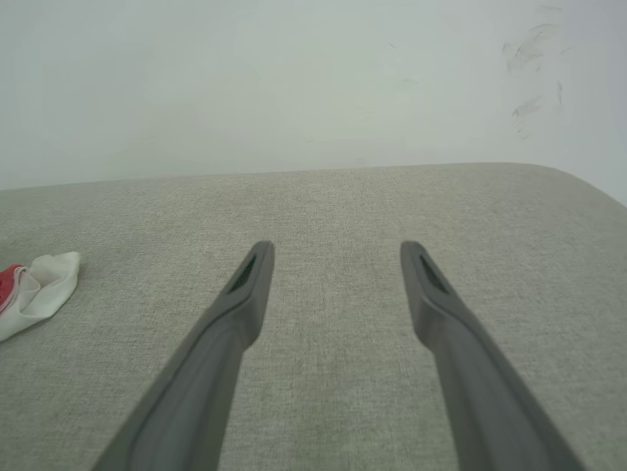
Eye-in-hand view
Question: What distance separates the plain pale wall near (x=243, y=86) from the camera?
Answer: It's roughly 50.8 centimeters from the lens.

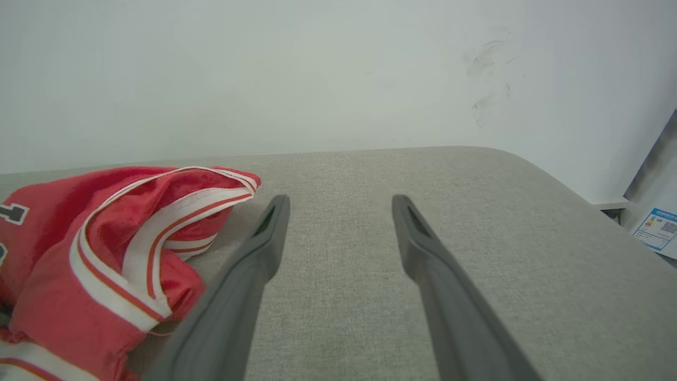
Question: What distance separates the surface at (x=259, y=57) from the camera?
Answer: It's roughly 50.2 centimeters from the lens.

